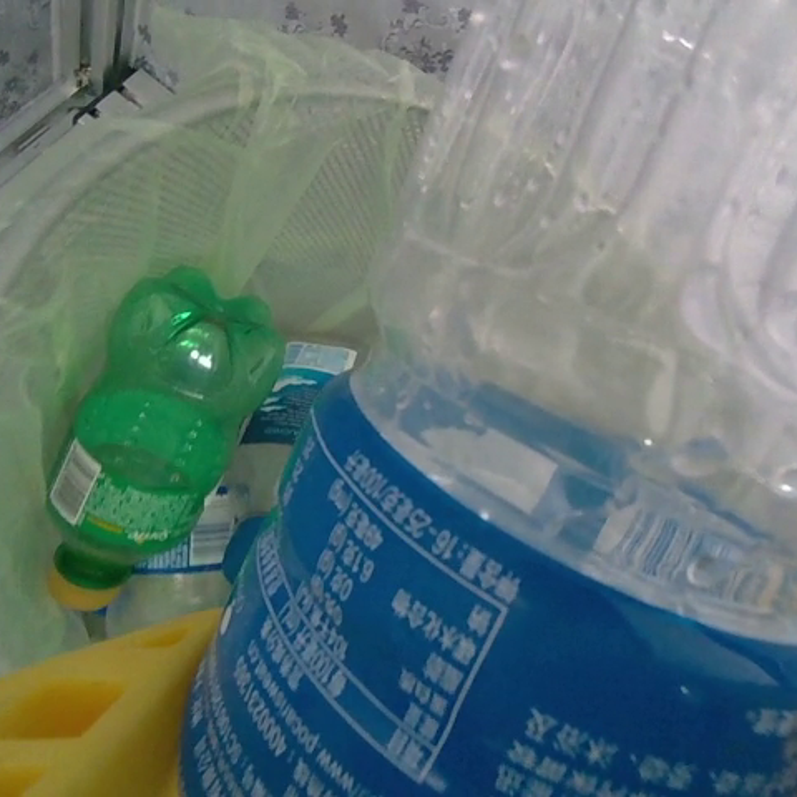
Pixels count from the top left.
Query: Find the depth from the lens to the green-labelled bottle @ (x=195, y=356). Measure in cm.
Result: Roughly 23.9 cm from the viewpoint.
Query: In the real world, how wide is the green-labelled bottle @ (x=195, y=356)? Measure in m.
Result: My estimate is 0.058 m.
